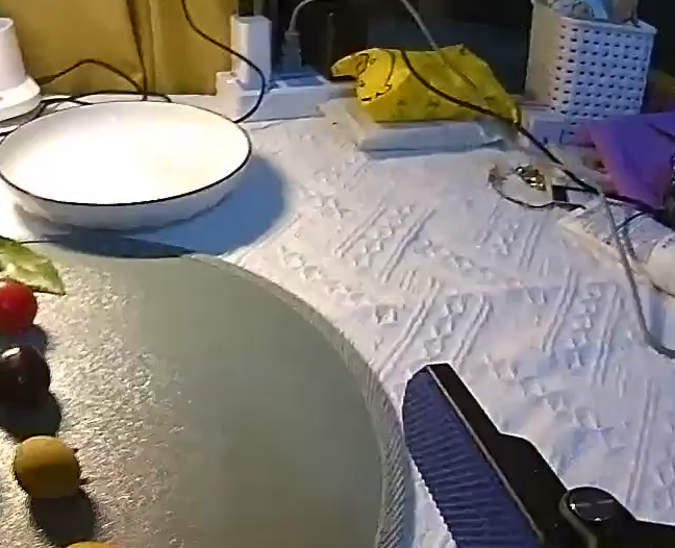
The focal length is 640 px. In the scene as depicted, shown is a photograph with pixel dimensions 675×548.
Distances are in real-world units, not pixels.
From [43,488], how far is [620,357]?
27.9 cm

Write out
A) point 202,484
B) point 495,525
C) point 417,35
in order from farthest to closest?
point 417,35 → point 202,484 → point 495,525

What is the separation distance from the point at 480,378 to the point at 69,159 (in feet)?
1.068

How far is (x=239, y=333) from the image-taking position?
307 millimetres

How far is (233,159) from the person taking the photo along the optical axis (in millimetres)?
428

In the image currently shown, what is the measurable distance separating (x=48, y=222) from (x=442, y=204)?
0.866ft

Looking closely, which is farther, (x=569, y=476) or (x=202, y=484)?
(x=569, y=476)

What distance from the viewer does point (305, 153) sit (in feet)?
1.622

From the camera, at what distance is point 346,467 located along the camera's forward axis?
24.9 centimetres

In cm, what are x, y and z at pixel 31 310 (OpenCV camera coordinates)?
(-14.2, 2.0, 27.7)

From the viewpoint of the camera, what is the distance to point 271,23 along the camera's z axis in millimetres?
588

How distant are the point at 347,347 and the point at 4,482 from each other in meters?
0.166

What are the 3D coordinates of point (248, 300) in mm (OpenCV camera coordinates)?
(-46, 14, 331)

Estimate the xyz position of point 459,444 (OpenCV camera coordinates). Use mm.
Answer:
(20, 27, 100)

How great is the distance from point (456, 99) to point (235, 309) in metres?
0.256

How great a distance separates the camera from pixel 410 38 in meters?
0.564

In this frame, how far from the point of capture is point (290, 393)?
27.9 cm

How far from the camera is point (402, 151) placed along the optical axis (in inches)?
20.24

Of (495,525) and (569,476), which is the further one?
(569,476)

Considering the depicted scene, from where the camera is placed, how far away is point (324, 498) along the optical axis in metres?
0.235

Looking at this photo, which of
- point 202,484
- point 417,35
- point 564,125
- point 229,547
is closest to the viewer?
point 229,547

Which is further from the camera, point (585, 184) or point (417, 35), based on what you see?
point (417, 35)

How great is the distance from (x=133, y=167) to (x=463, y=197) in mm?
238
